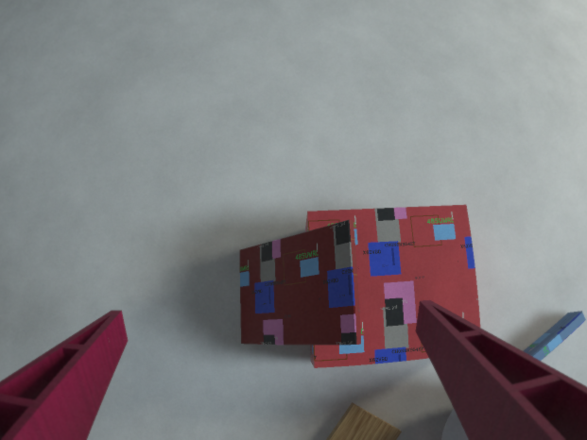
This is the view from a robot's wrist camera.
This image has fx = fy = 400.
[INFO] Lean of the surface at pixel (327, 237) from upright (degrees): 44
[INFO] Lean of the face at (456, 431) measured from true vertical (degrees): 10
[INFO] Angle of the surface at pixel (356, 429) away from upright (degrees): 90
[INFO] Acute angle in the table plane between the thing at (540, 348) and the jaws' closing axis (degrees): 25
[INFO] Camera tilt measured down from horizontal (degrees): 75
